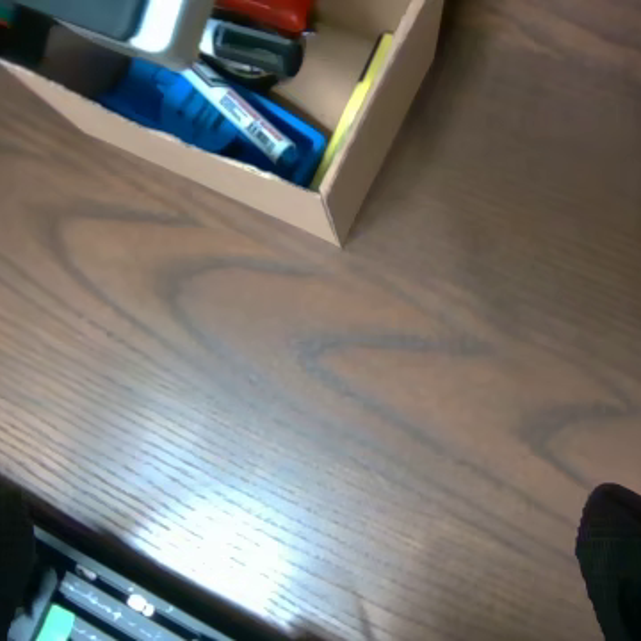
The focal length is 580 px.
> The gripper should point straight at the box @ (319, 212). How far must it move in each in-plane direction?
Right: 0.8 centimetres, up: 0.1 centimetres.
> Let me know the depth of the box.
28.3 centimetres.
